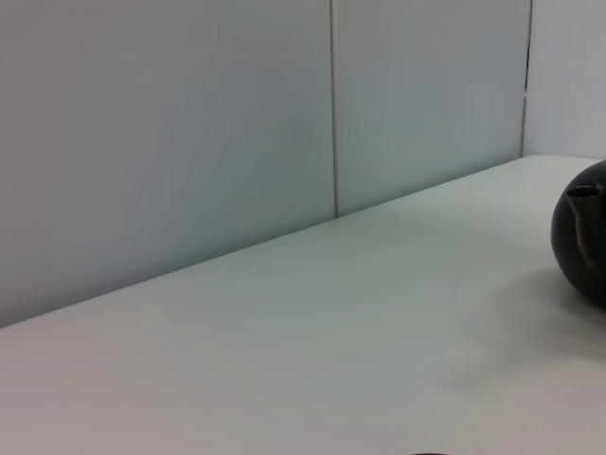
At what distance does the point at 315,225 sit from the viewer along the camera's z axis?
1.897ft

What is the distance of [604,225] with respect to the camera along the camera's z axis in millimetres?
292

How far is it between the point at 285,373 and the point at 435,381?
0.078 metres

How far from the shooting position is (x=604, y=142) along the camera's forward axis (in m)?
0.779

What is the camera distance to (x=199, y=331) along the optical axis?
1.198ft

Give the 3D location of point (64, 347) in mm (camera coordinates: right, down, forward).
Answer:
(-142, 72, 356)

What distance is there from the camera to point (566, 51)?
78.0cm

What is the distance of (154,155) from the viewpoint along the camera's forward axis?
44.2 cm

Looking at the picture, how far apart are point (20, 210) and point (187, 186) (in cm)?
12.6

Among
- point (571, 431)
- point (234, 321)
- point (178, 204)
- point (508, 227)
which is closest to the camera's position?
point (571, 431)

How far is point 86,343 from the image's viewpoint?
358 mm

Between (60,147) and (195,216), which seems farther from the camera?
(195,216)

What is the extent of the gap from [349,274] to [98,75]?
0.753 ft

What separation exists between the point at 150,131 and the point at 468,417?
0.983 feet

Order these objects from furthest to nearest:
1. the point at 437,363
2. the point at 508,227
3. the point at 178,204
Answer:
the point at 508,227, the point at 178,204, the point at 437,363

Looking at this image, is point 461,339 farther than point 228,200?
No

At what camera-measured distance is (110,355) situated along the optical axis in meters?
0.342

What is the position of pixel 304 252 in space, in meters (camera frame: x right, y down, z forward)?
(0.007, 0.020, 0.497)

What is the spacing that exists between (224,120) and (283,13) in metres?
0.108

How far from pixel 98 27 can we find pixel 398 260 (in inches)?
11.01

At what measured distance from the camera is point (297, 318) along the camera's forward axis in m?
0.373

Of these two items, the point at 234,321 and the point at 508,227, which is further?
the point at 508,227

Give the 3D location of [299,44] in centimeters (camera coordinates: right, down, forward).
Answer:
(0.3, -16.5, 51.6)
